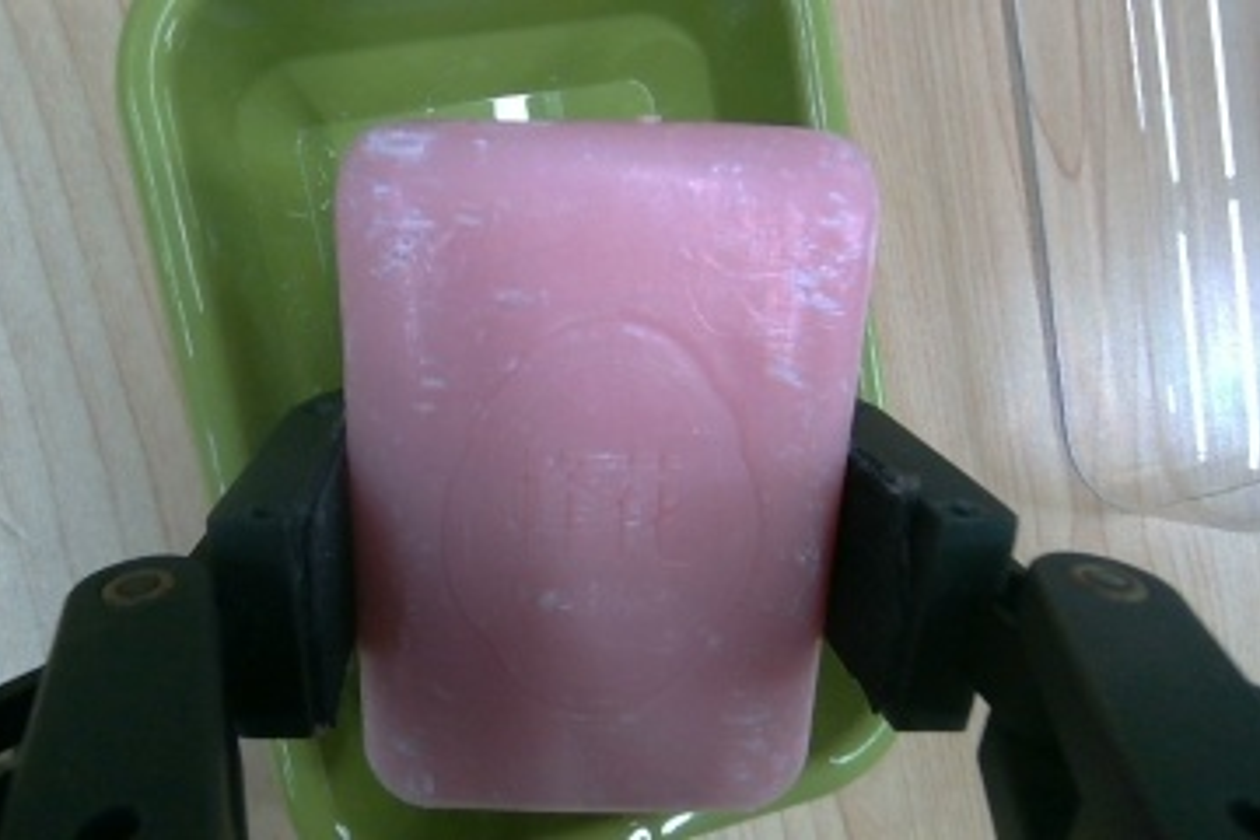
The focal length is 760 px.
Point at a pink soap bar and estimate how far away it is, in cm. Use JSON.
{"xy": [603, 274], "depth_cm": 6.3}
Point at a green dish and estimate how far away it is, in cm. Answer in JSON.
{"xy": [260, 78], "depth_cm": 10.0}
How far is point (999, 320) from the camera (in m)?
0.153
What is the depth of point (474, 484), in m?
0.068
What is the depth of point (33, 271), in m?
0.121
